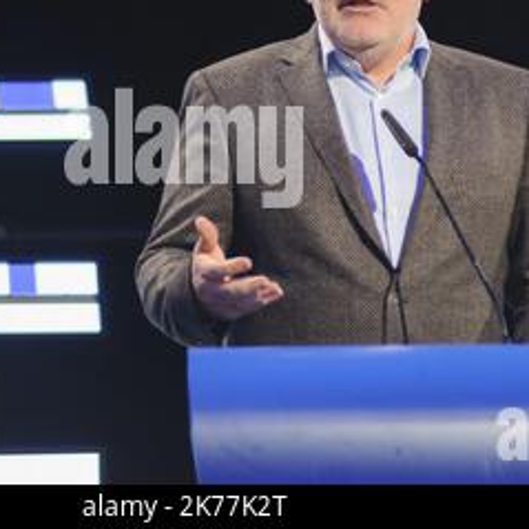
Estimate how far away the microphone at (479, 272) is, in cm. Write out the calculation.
Edges: (388, 110), (510, 334)
True span across the view ≈ 30.8 cm
Apparent span = √((510 - 388)² + (334 - 110)²) = 255 px
Focal length ≈ 3880 px
Depth = focal length · true span / apparent span = 3880 · 30.8 / 255 = 468.6 cm
